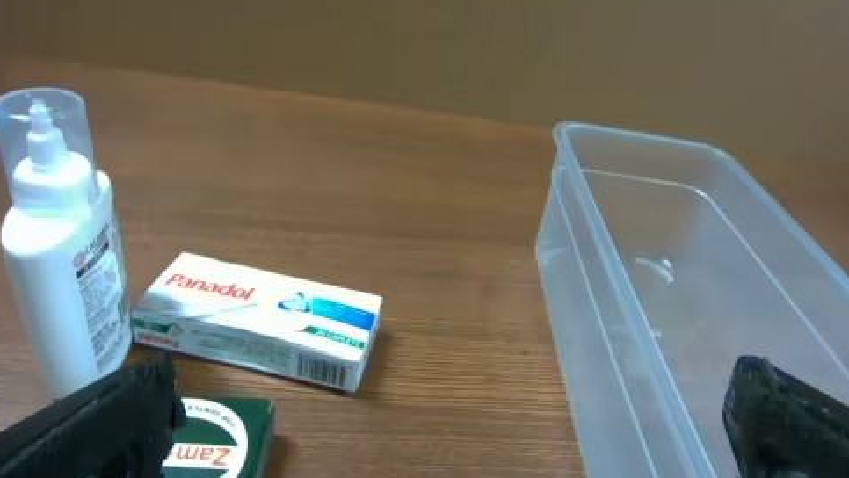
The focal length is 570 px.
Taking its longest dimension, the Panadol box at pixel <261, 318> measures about 0.121 m.
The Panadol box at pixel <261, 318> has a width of 0.050 m.
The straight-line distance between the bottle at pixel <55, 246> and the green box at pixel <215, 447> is 0.101 m.
